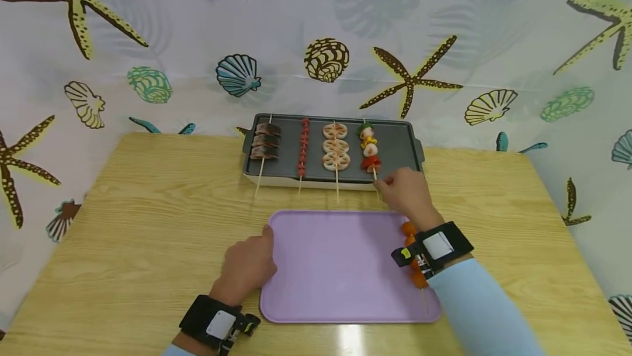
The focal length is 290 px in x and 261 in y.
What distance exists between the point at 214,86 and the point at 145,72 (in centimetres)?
12.4

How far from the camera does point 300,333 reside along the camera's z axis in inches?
18.41

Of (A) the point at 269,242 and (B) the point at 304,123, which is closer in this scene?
(A) the point at 269,242

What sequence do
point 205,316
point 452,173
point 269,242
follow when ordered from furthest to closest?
point 452,173, point 269,242, point 205,316

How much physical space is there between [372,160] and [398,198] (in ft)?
0.443

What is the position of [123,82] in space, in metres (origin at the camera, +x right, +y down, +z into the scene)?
(-0.379, -0.208, 0.572)

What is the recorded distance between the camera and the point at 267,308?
1.599ft

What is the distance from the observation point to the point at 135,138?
2.260 ft

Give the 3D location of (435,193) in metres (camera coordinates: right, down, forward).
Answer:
(0.265, 0.039, 0.650)

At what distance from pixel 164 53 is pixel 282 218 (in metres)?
0.402

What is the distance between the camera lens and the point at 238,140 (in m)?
0.712

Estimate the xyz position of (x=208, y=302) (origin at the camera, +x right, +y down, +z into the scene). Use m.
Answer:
(-0.144, 0.184, 0.394)

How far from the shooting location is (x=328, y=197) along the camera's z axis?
61.9 centimetres

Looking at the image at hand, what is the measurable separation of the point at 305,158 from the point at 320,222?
145mm

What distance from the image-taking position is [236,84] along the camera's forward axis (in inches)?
22.88

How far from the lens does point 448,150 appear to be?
28.76 inches

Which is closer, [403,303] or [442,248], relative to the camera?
[442,248]

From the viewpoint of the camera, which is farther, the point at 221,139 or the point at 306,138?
the point at 221,139

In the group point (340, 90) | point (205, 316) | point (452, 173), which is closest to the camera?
point (205, 316)

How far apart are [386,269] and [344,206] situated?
0.515 ft

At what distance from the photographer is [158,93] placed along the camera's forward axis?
591 mm

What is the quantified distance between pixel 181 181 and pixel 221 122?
6.96 inches

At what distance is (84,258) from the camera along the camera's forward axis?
20.47 inches
